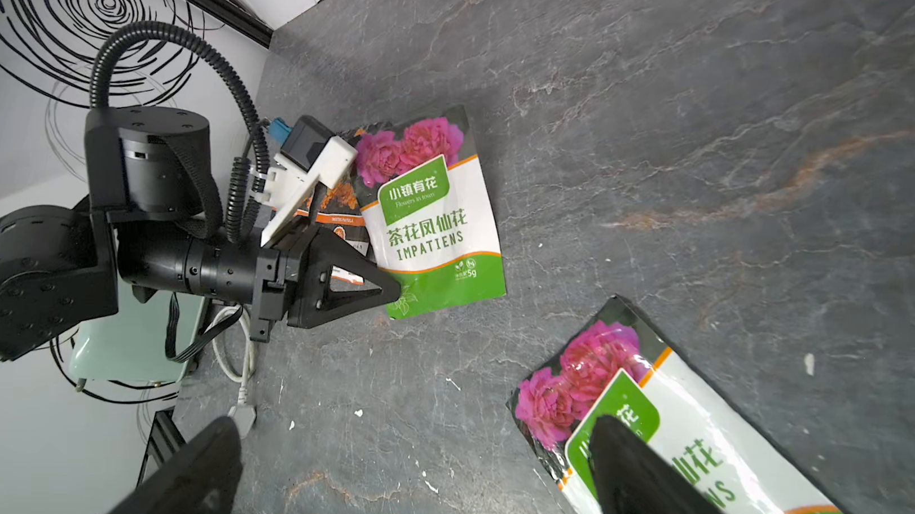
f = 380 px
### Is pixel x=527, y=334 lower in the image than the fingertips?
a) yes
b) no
b

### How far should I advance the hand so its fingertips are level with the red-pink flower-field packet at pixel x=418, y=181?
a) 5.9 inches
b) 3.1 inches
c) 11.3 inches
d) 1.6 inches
c

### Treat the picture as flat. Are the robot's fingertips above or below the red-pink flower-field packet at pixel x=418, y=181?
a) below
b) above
a

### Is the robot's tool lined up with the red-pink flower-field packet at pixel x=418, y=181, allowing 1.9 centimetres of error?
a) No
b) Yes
a

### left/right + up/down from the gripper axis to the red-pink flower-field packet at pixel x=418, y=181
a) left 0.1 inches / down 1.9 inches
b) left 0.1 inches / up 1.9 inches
a

